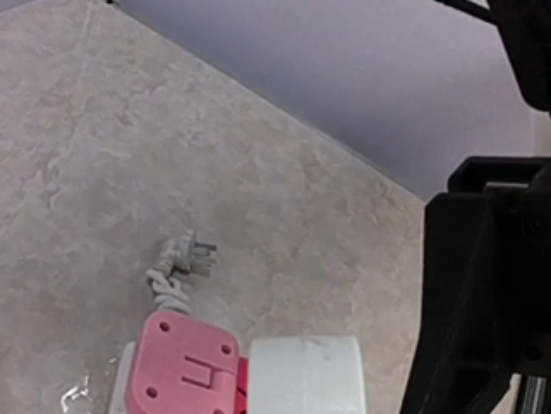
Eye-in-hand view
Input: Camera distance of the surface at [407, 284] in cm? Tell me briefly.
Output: 57.8 centimeters from the camera.
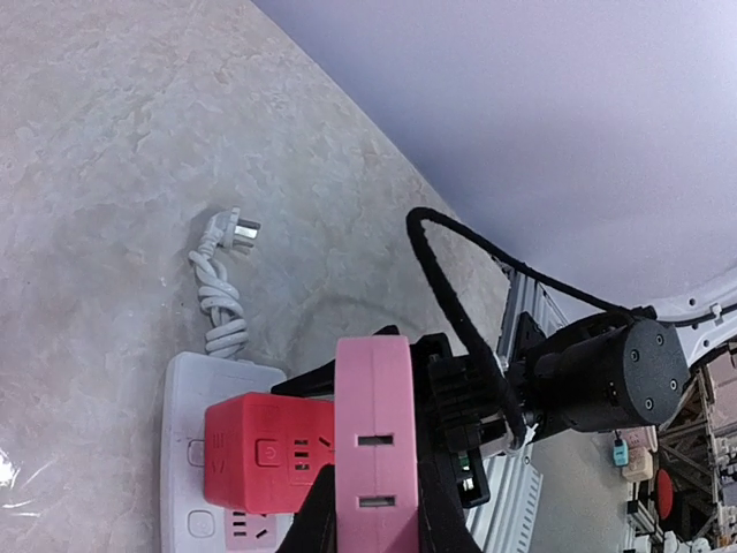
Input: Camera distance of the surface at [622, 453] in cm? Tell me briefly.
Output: 62.6 centimeters from the camera.
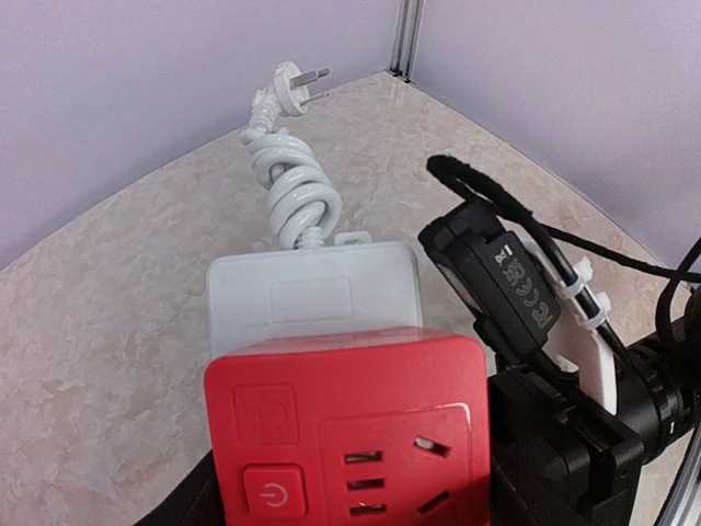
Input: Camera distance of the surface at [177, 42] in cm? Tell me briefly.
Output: 38.0 centimeters from the camera.
